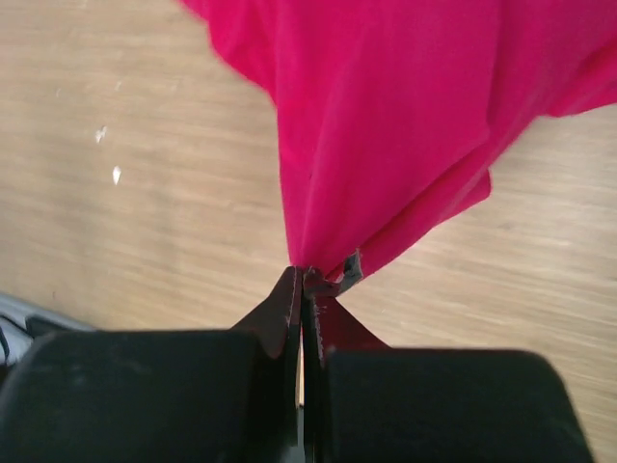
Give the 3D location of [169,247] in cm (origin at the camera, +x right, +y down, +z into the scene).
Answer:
(-14.9, 1.7, 39.8)

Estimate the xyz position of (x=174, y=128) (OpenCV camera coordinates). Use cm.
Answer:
(-12.3, -9.3, 34.1)

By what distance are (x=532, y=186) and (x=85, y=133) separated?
0.407m

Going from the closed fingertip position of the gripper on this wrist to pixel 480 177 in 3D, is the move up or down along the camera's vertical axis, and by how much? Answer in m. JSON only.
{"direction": "up", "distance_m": 0.055}

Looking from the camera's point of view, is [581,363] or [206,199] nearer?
[581,363]

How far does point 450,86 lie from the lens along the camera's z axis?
23.4 cm

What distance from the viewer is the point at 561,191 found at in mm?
251

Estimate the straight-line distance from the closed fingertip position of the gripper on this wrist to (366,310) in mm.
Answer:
204

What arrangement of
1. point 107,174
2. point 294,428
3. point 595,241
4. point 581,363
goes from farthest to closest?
point 107,174 → point 581,363 → point 595,241 → point 294,428

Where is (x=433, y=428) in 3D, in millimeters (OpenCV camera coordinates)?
(10, 16, 30)

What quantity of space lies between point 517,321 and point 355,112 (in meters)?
0.206

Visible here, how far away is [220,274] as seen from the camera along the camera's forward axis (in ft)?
1.266

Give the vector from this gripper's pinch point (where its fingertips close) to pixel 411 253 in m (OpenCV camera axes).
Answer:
(0.084, 0.000, 0.155)

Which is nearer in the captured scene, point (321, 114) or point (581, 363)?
point (321, 114)

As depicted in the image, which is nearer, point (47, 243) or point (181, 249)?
point (181, 249)

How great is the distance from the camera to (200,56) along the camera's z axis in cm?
30.7

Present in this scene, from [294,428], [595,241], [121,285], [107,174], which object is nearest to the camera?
[294,428]

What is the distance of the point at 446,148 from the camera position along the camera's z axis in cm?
24.2

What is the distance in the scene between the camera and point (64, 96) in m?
0.373

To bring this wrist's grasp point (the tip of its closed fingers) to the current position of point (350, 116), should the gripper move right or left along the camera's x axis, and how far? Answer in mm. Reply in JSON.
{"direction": "right", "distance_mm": 28}

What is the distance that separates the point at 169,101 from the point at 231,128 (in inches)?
2.58

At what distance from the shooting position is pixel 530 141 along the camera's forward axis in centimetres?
24.6

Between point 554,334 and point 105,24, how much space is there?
451 millimetres

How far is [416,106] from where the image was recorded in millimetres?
240

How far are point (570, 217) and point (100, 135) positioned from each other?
0.414 metres

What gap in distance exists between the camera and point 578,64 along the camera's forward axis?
0.218 metres

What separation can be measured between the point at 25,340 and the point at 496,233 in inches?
25.11
